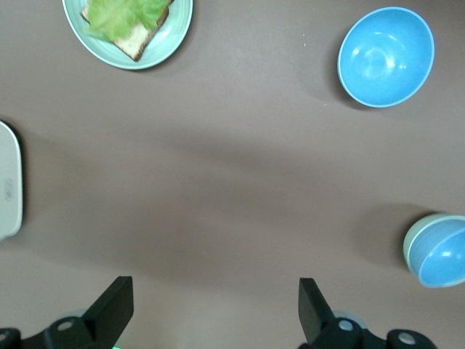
Which way and how far, horizontally and vertically, to line the fingers up with the green plate at (170, 35) (millimetres)? Digits only. Positive means right and up. [-93, +263]
Please estimate how far the green plate at (170, 35) lies ahead of the gripper tips along its pointing axis. Use millimetres. Digits only. 307
